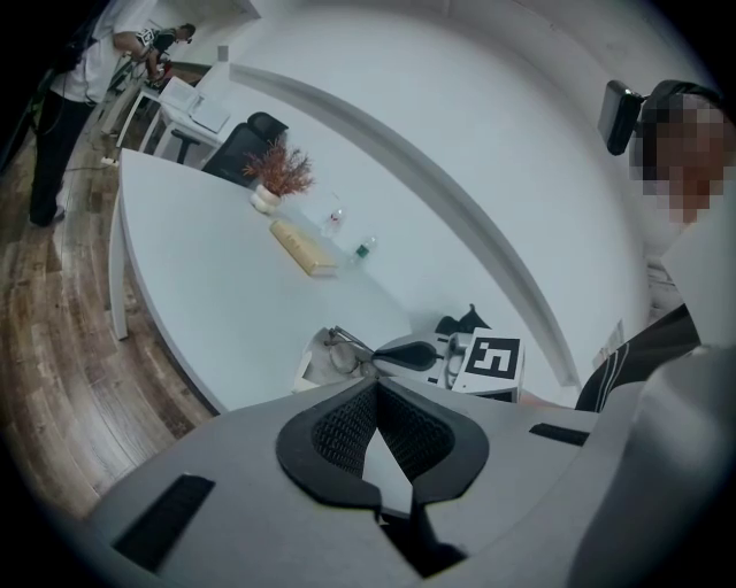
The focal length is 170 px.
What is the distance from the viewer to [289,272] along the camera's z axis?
404 mm

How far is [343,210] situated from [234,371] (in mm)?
1065

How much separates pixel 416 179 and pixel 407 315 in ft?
2.829

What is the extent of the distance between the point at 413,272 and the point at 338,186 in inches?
28.75

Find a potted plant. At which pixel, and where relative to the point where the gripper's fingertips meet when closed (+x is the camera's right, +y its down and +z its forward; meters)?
(280,173), offset (-0.306, -0.442, 0.355)

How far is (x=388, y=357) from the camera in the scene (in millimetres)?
246

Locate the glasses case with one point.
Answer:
[311,361]

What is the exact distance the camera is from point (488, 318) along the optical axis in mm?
1051

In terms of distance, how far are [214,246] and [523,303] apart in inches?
61.78

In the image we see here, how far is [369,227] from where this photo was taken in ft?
3.387

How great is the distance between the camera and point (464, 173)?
76.7cm

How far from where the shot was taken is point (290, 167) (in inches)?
18.98

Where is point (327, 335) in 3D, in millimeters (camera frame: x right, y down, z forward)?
(-68, 67, 258)

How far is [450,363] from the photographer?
19.0cm

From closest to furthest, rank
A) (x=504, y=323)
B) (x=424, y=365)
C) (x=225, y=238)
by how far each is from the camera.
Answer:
(x=424, y=365) < (x=225, y=238) < (x=504, y=323)

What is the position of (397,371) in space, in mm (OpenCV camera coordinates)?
(35, 107, 220)

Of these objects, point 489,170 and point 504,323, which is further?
point 504,323

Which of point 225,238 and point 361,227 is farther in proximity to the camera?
point 361,227

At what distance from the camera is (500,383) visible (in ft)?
0.417

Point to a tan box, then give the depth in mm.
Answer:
[300,246], 470 mm
